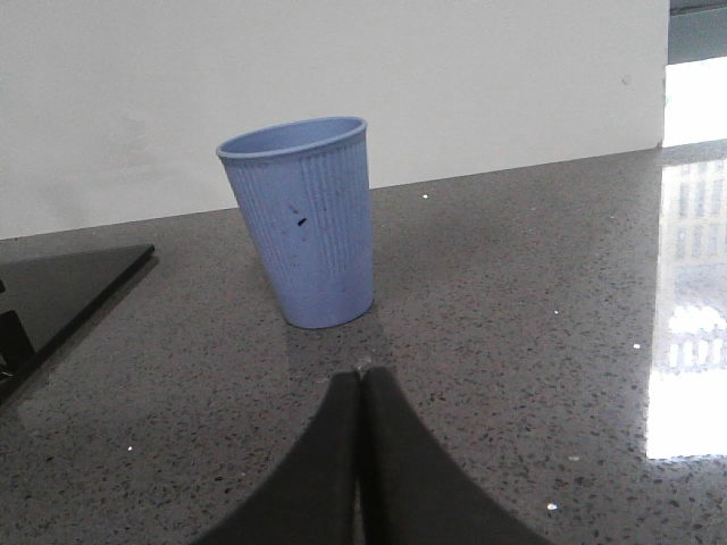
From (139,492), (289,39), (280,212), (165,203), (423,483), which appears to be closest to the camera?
(423,483)

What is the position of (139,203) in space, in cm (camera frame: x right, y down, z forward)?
(-24.2, -6.0, 59.2)

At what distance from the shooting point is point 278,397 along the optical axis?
0.883 feet

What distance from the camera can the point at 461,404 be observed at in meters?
0.244

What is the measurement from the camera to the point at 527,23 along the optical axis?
19.65 inches

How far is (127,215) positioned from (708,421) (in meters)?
0.557

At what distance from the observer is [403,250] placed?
0.414 m

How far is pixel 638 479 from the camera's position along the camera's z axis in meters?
0.193

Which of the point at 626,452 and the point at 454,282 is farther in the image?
the point at 454,282

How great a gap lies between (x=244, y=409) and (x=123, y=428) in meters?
0.059

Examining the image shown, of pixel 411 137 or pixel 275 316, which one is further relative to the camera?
pixel 411 137

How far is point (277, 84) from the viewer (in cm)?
53.5

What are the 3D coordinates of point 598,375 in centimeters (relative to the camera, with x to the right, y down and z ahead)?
(10.1, 5.1, 24.7)

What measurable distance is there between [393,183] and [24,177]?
15.20 inches

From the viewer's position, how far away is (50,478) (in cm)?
24.3

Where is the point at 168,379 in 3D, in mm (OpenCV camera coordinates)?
(-107, 64, 301)

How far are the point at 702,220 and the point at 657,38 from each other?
207 millimetres

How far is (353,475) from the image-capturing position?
78 millimetres

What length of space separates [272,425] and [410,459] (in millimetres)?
190

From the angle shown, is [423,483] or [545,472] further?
[545,472]

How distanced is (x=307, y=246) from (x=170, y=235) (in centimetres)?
28.7

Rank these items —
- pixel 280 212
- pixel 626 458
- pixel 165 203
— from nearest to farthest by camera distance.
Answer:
pixel 626 458
pixel 280 212
pixel 165 203

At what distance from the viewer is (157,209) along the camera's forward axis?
0.593 meters
